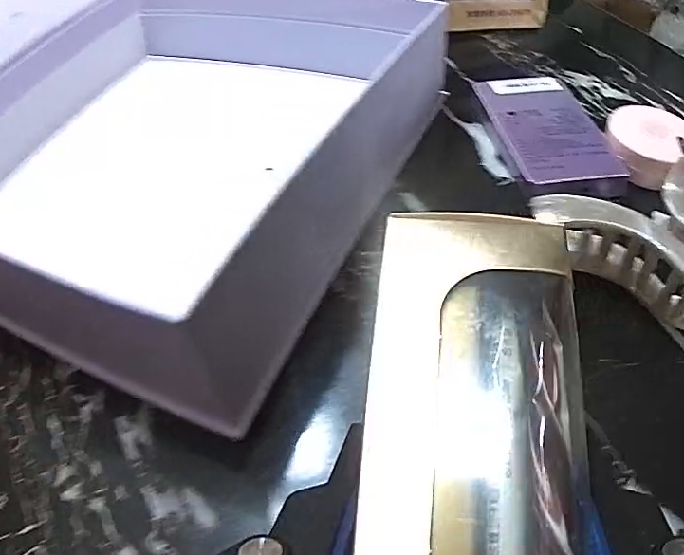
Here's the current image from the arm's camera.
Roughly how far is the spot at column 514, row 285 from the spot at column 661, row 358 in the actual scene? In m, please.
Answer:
around 0.125 metres
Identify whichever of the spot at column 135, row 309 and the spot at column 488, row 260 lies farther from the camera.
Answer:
the spot at column 135, row 309
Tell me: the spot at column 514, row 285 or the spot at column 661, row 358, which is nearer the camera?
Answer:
the spot at column 514, row 285
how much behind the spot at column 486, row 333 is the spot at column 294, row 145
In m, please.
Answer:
around 0.190 metres
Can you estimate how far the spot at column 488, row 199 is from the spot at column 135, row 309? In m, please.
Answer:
around 0.166 metres
